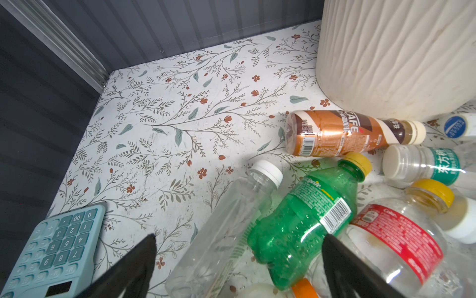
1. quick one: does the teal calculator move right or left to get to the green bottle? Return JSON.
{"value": "right"}
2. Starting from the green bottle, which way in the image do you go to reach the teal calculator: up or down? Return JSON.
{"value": "down"}
